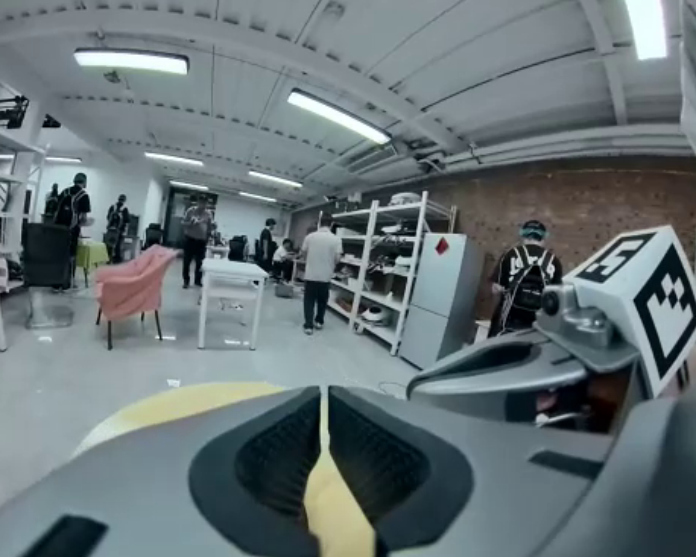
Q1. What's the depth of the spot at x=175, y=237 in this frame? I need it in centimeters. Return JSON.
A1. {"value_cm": 516}

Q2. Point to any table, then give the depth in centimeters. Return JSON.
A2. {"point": [167, 402], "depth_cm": 36}

